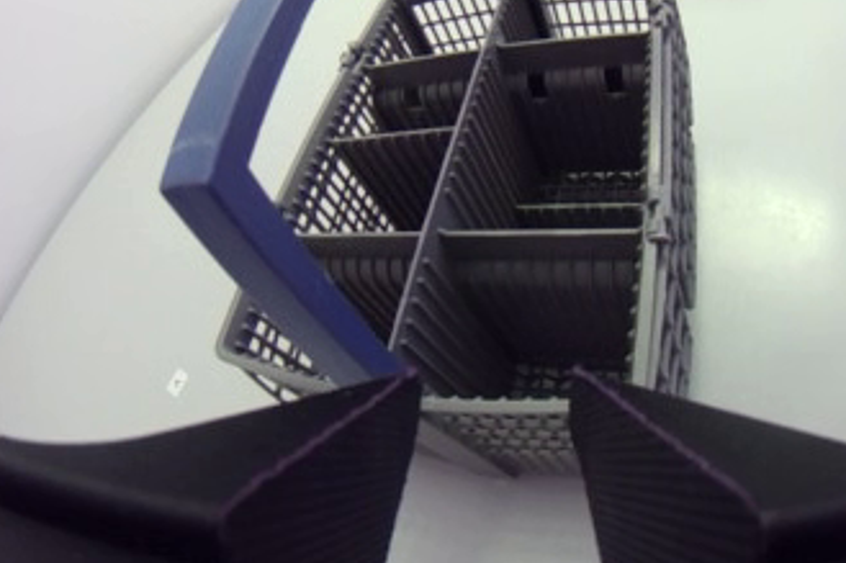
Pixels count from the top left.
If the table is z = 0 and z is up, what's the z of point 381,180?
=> ~8.5 cm
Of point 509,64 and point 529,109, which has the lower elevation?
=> Point 529,109
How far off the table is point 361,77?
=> ~11.1 cm
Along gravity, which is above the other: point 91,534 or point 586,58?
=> Point 91,534
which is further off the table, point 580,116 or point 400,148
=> Point 400,148
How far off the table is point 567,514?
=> ~0.0 cm
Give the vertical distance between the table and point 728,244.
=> ~0.0 cm
